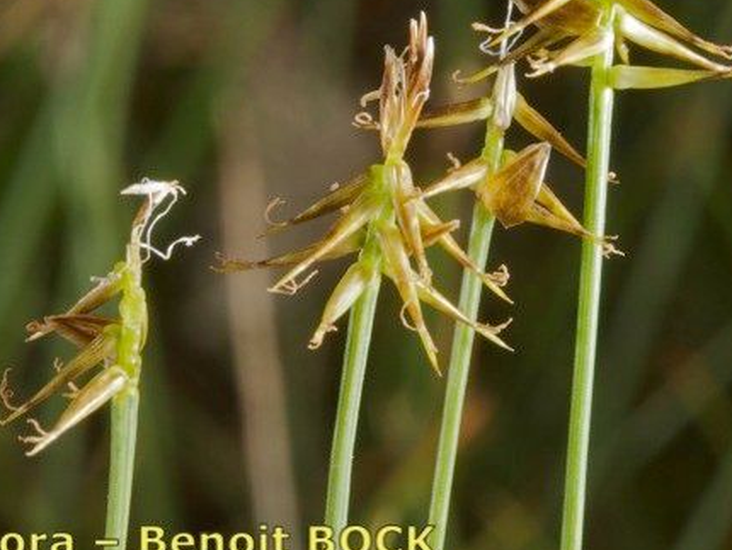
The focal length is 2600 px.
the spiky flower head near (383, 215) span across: 8 mm
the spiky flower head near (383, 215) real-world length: 11 mm
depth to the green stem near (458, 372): 83 mm
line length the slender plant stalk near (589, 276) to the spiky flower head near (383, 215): 7 mm
